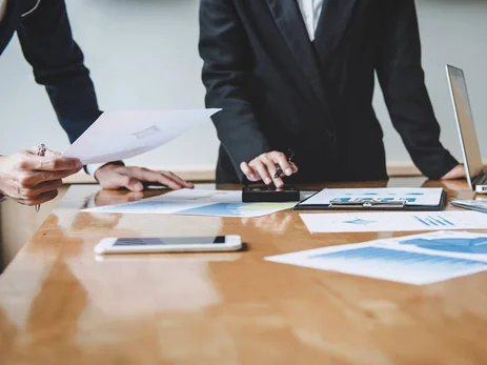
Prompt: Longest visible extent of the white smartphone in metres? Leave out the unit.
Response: 0.15

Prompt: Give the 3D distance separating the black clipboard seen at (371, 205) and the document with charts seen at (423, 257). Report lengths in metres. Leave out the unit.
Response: 0.32

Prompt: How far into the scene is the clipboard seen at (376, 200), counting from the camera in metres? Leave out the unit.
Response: 1.50

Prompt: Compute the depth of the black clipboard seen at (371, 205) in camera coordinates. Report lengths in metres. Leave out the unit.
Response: 1.46

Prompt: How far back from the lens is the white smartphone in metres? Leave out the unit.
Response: 1.19

